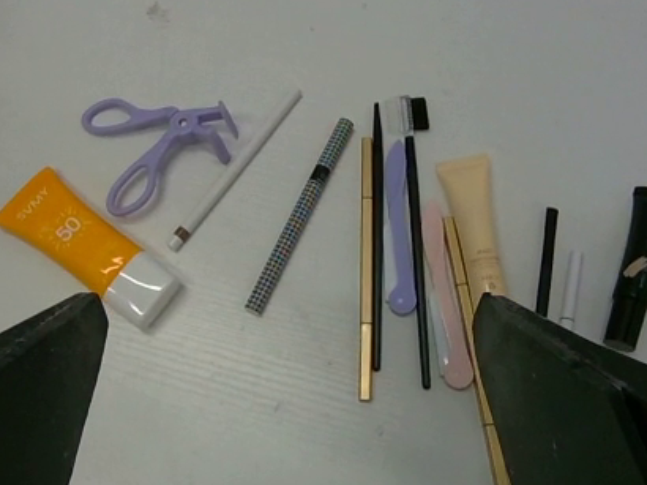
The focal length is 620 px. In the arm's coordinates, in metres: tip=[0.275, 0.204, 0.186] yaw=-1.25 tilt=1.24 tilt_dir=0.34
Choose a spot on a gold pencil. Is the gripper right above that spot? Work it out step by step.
Gold pencil: at (453, 245)
Going straight down, the gripper lands at: (311, 397)
Error right in the picture ≈ 0.080 m
Error up in the picture ≈ 0.080 m
Picture right, in the arm's axes = (cos(yaw), sin(yaw)) = (cos(-1.25), sin(-1.25)) = (0.315, -0.949)
Picture up, in the arm's axes = (-sin(yaw), cos(yaw)) = (0.949, 0.315)
Move = error right × picture right + error up × picture up = 0.080 × (0.315, -0.949) + 0.080 × (0.949, 0.315) = (0.101, -0.051) m
Target = tip + move = (0.275, 0.204) + (0.101, -0.051) = (0.376, 0.153) m
Distance to move = √(0.101² + (-0.051)²) = 0.113 m
Lined up (within 0.02 m)? 0.113 ≥ 0.02, so no
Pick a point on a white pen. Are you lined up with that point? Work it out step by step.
White pen: at (267, 128)
Going straight down, the gripper lands at: (311, 397)
Error right in the picture ≈ -0.024 m
Error up in the picture ≈ 0.157 m
Picture right, in the arm's axes = (cos(yaw), sin(yaw)) = (cos(-1.25), sin(-1.25)) = (0.315, -0.949)
Picture up, in the arm's axes = (-sin(yaw), cos(yaw)) = (0.949, 0.315)
Move = error right × picture right + error up × picture up = -0.024 × (0.315, -0.949) + 0.157 × (0.949, 0.315) = (0.141, 0.072) m
Target = tip + move = (0.275, 0.204) + (0.141, 0.072) = (0.416, 0.276) m
Distance to move = √(0.141² + 0.072²) = 0.158 m
Lined up (within 0.02 m)? 0.158 ≥ 0.02, so no
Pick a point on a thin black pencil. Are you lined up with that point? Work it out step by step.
Thin black pencil: at (411, 144)
Going straight down, the gripper lands at: (311, 397)
Error right in the picture ≈ 0.062 m
Error up in the picture ≈ 0.144 m
Picture right, in the arm's axes = (cos(yaw), sin(yaw)) = (cos(-1.25), sin(-1.25)) = (0.315, -0.949)
Picture up, in the arm's axes = (-sin(yaw), cos(yaw)) = (0.949, 0.315)
Move = error right × picture right + error up × picture up = 0.062 × (0.315, -0.949) + 0.144 × (0.949, 0.315) = (0.156, -0.013) m
Target = tip + move = (0.275, 0.204) + (0.156, -0.013) = (0.431, 0.191) m
Distance to move = √(0.156² + (-0.013)²) = 0.157 m
Lined up (within 0.02 m)? 0.157 ≥ 0.02, so no
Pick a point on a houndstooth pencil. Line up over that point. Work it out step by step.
Houndstooth pencil: at (338, 142)
Going straight down, the gripper lands at: (311, 397)
Error right in the picture ≈ 0.019 m
Error up in the picture ≈ 0.145 m
Picture right, in the arm's axes = (cos(yaw), sin(yaw)) = (cos(-1.25), sin(-1.25)) = (0.315, -0.949)
Picture up, in the arm's axes = (-sin(yaw), cos(yaw)) = (0.949, 0.315)
Move = error right × picture right + error up × picture up = 0.019 × (0.315, -0.949) + 0.145 × (0.949, 0.315) = (0.144, 0.028) m
Target = tip + move = (0.275, 0.204) + (0.144, 0.028) = (0.419, 0.232) m
Distance to move = √(0.144² + 0.028²) = 0.147 m
Lined up before moving (within 0.02 m)? 0.147 ≥ 0.02, so no
